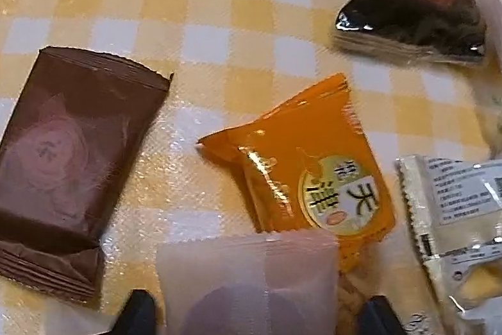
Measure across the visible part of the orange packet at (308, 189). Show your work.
Physical span ≈ 5.6 cm
Edge pixels: (270, 110), (349, 271)
Span in pixels = sqrt((349 - 270)^2 + (271 - 110)^2) = 179 px
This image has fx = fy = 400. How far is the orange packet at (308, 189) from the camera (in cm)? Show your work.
Distance = focal length * physical span / span in pixels = 400 * 5.6 / 179 = 12.5 cm
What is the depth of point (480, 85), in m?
0.161
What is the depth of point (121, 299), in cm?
11.7
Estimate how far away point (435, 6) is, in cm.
13.5
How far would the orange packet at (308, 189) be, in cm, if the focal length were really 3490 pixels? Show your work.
Distance = focal length * physical span / span in pixels = 3490 * 5.6 / 179 = 109.2 cm
